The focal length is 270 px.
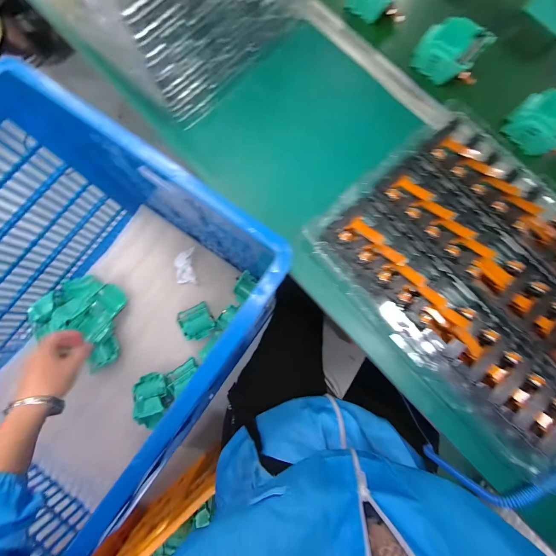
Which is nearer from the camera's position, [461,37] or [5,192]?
[461,37]

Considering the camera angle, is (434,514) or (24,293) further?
(24,293)

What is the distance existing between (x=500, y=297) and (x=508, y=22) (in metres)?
0.503

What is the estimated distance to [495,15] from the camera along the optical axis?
461 millimetres

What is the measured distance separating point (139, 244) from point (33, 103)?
333 millimetres

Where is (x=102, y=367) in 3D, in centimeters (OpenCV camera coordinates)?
(-41.9, 21.4, 63.2)

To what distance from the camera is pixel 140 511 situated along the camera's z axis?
89.6cm

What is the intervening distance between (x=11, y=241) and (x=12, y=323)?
0.753 ft

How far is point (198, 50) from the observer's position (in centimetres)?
33.6

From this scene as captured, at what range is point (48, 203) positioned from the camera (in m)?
0.504

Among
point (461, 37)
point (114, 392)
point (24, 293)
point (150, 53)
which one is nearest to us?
point (150, 53)

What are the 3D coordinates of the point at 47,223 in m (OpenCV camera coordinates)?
(-0.463, -0.110, 0.532)

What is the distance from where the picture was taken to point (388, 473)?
0.880 feet

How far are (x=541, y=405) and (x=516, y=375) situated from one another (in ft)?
0.135

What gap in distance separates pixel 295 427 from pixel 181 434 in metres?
0.354

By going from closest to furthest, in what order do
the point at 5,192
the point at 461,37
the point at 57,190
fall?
1. the point at 461,37
2. the point at 5,192
3. the point at 57,190

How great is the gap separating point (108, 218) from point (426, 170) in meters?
0.688

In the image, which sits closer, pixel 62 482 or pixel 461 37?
pixel 461 37

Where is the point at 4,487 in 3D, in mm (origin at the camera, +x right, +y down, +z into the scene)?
(-281, 215, 272)

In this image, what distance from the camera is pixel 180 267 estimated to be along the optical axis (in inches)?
26.28

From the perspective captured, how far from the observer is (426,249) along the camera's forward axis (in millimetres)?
322

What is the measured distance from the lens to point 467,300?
31.4 centimetres

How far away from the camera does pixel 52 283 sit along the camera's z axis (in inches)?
24.69
